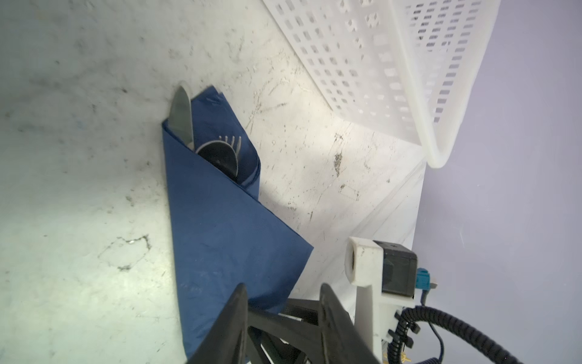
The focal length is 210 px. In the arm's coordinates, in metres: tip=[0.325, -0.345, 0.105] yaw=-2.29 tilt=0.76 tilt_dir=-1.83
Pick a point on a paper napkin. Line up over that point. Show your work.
Paper napkin: pixel (220, 227)
Spot straight below the gripper: (214, 238)
Offset right in the image ~ 0.005 m
Offset up in the image ~ 0.008 m
Image right, in the arm's axes = (cos(yaw), sin(yaw)) = (cos(-2.29), sin(-2.29)) = (-0.659, -0.752)
Image up, in the arm's axes = (-sin(yaw), cos(yaw)) = (0.752, -0.659)
Move = offset right * image right + offset up * image up = 0.005 * (-0.659, -0.752) + 0.008 * (0.752, -0.659) = (0.003, -0.009) m
New position = tip + move = (0.325, -0.345) + (0.003, -0.009) = (0.328, -0.354) m
Length of the move = sqrt(0.003**2 + (-0.009)**2) = 0.009 m
Lined up to begin with (within 0.02 m)? 0.009 < 0.02, so yes
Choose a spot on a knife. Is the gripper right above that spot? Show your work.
Knife: pixel (181, 116)
Spot straight below the gripper: (214, 238)
Offset right in the image ~ -0.016 m
Offset up in the image ~ 0.083 m
Image right, in the arm's axes = (cos(yaw), sin(yaw)) = (cos(-2.29), sin(-2.29)) = (-0.659, -0.752)
Image up, in the arm's axes = (-sin(yaw), cos(yaw)) = (0.752, -0.659)
Move = offset right * image right + offset up * image up = -0.016 * (-0.659, -0.752) + 0.083 * (0.752, -0.659) = (0.073, -0.043) m
New position = tip + move = (0.325, -0.345) + (0.073, -0.043) = (0.398, -0.388) m
Length of the move = sqrt(0.073**2 + (-0.043)**2) = 0.085 m
Lined up (within 0.02 m)? 0.085 >= 0.02, so no
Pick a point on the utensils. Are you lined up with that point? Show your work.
Utensils: pixel (220, 151)
Spot straight below the gripper: (214, 238)
Offset right in the image ~ 0.006 m
Offset up in the image ~ 0.061 m
Image right, in the arm's axes = (cos(yaw), sin(yaw)) = (cos(-2.29), sin(-2.29)) = (-0.659, -0.752)
Image up, in the arm's axes = (-sin(yaw), cos(yaw)) = (0.752, -0.659)
Move = offset right * image right + offset up * image up = 0.006 * (-0.659, -0.752) + 0.061 * (0.752, -0.659) = (0.042, -0.045) m
New position = tip + move = (0.325, -0.345) + (0.042, -0.045) = (0.367, -0.390) m
Length of the move = sqrt(0.042**2 + (-0.045)**2) = 0.062 m
Lined up (within 0.02 m)? 0.062 >= 0.02, so no
